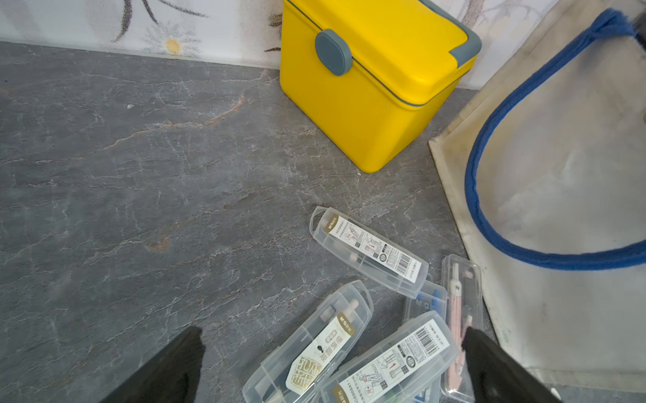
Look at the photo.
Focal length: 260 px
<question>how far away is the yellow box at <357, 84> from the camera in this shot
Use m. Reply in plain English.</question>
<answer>From the lens, the yellow box at <357, 84> is about 0.274 metres away.</answer>
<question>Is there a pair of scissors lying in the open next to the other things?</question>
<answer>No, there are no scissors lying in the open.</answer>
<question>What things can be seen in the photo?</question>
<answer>There is a yellow box with a lid, several clear plastic cases with labels, and a pale bag with a blue handle.</answer>
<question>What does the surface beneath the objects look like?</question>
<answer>It is a dark grey, stone-look surface with pale and brownish veins.</answer>
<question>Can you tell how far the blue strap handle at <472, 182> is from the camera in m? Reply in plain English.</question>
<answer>The image puts the blue strap handle at <472, 182> at a depth of 0.272 metres.</answer>
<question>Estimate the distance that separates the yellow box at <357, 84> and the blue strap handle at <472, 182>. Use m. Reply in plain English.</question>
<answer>Measured point to point, the yellow box at <357, 84> and the blue strap handle at <472, 182> are 0.158 metres apart.</answer>
